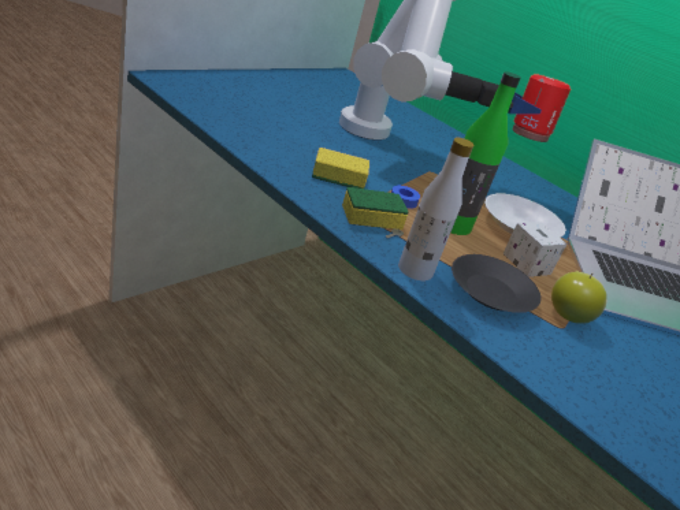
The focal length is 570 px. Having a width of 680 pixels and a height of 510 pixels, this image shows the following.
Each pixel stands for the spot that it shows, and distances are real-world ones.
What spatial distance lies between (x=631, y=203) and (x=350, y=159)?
0.584m

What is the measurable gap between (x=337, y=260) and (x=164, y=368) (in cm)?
81.6

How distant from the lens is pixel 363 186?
1.118m

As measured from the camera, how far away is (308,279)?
2.042 m

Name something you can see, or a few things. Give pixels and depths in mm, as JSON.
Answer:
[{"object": "bowl", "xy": [520, 212], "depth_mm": 1194}, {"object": "box", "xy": [534, 249], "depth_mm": 976}, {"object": "laptop", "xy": [665, 248], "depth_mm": 1144}, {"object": "plate", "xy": [495, 283], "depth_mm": 947}]

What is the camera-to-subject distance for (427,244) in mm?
873

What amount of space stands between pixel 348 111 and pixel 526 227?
57.9cm

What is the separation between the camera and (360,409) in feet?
5.273

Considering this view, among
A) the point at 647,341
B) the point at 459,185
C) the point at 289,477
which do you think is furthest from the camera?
the point at 289,477

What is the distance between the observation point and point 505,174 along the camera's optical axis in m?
1.390

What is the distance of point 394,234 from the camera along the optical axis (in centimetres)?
100.4

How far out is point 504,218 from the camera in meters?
1.166

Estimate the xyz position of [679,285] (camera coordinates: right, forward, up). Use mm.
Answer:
(664, 1088, -59)

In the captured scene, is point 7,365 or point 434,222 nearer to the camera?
point 434,222

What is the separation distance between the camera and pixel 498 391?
179.5 cm

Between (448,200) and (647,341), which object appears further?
(647,341)

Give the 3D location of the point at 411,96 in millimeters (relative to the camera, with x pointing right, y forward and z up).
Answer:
(144, 1130, 320)

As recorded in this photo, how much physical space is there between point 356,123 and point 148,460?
907mm
